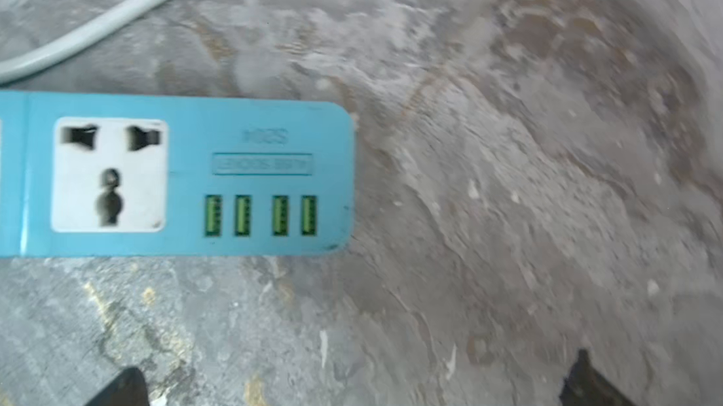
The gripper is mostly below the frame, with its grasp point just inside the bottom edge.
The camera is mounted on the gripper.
**Question:** You're looking through the wrist camera. How would you move to aim straight at the strip at pixel (85, 175)?
A: right by 89 millimetres and up by 16 millimetres B: left by 89 millimetres and up by 16 millimetres
**Answer:** B

**Question:** In gripper-forward terms, how far away is the strip at pixel (85, 175) from the tips?
A: 110 millimetres B: 207 millimetres C: 58 millimetres
**Answer:** C

